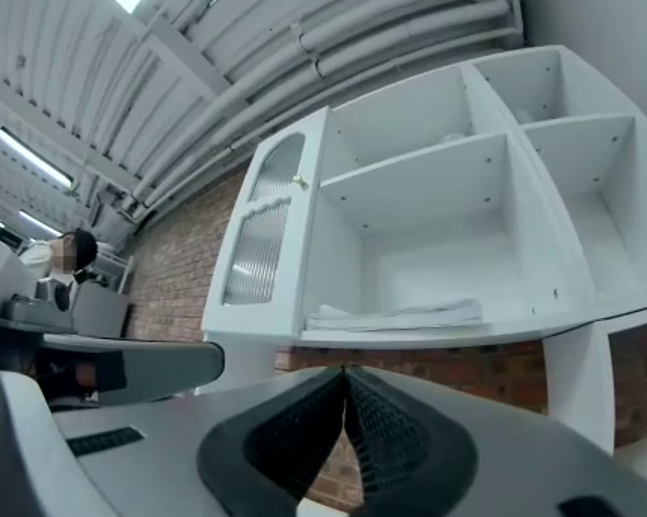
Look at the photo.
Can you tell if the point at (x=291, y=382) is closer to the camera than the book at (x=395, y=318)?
Yes.
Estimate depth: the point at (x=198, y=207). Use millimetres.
Roughly 1738 mm.
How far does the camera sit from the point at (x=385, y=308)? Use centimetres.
Depth: 54.0 cm.
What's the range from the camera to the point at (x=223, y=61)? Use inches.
Around 47.6 in.
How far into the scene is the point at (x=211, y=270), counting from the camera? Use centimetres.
Somewhere near 120.0 cm.
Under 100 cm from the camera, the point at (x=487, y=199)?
Yes.
